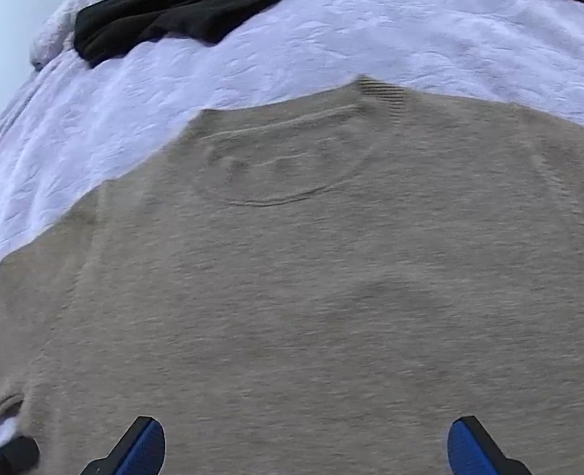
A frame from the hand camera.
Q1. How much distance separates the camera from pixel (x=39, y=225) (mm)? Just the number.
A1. 337

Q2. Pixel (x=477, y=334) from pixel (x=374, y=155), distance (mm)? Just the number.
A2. 121

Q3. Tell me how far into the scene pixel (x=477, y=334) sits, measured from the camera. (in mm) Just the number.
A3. 152

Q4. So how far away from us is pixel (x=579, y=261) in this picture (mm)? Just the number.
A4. 149

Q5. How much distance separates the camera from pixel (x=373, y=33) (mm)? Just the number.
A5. 299

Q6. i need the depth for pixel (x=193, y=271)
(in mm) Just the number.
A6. 225

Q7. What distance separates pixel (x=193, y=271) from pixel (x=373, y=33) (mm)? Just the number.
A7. 253

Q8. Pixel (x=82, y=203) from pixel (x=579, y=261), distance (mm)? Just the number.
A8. 372

